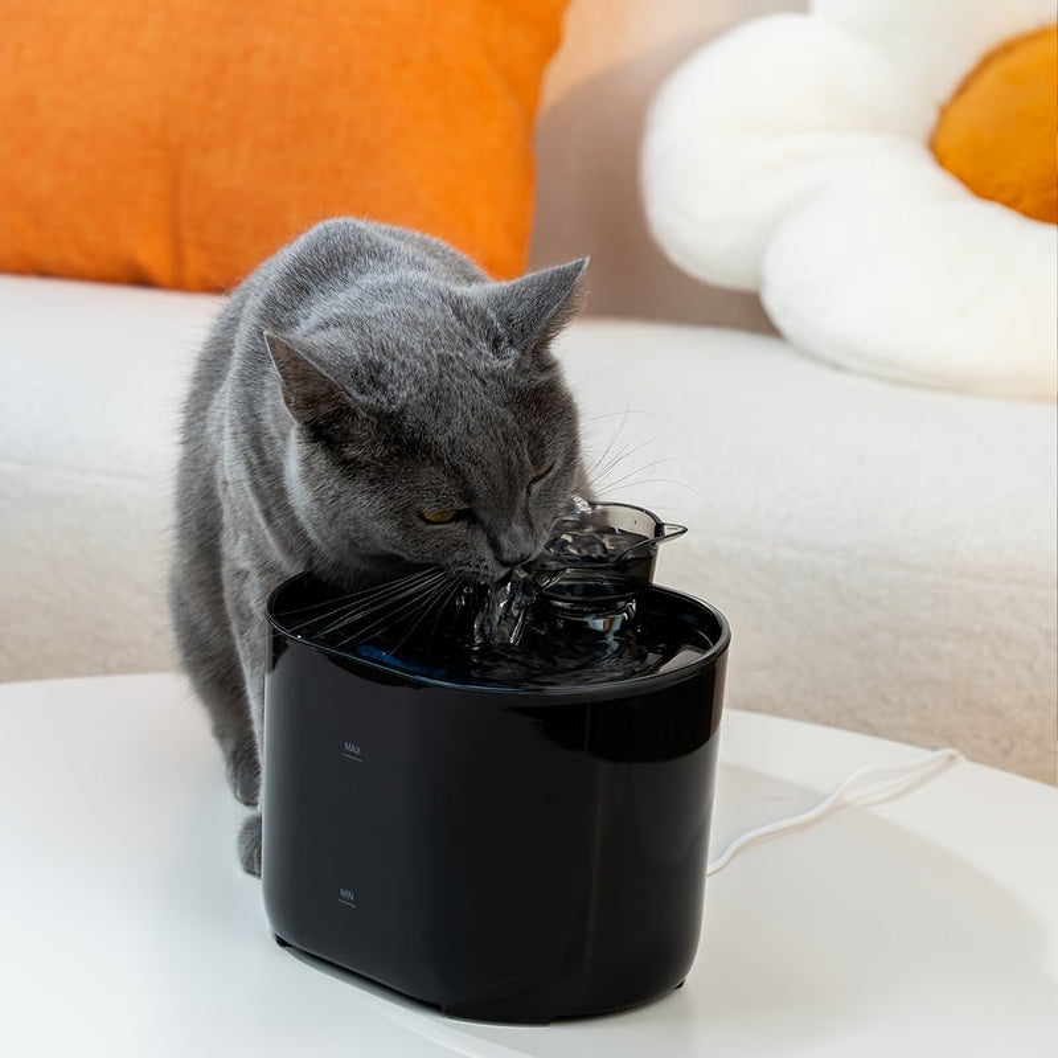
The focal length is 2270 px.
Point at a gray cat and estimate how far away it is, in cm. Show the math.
Location: (360, 447)
Edges: (191, 680), (482, 273)
Span in pixels = sqrt((482 - 191)^2 + (680 - 273)^2) = 500 px
Real span: about 21.1 cm
Distance from the camera = focal length * real span / span in pixels = 2270 * 21.1 / 500 = 95.8 cm
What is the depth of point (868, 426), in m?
1.352
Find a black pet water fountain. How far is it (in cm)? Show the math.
Location: (500, 779)
Edges: (333, 962), (683, 529)
Span in pixels = sqrt((683 - 333)^2 + (962 - 529)^2) = 557 px
Real span: about 20.9 cm
Distance from the camera = focal length * real span / span in pixels = 2270 * 20.9 / 557 = 85.2 cm
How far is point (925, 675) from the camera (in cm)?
128.6
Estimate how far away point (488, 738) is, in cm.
82.6
